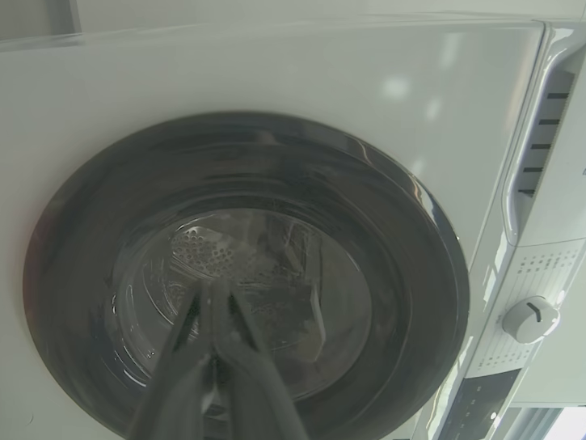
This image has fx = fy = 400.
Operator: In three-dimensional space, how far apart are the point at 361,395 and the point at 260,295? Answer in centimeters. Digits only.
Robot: 16.8
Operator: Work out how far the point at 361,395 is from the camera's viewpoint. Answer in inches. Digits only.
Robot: 18.7
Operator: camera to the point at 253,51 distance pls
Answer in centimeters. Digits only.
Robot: 34.1
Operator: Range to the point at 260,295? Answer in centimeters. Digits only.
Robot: 47.7
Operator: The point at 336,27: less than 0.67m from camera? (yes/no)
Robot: yes
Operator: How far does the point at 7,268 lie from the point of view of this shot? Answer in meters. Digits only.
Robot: 0.413
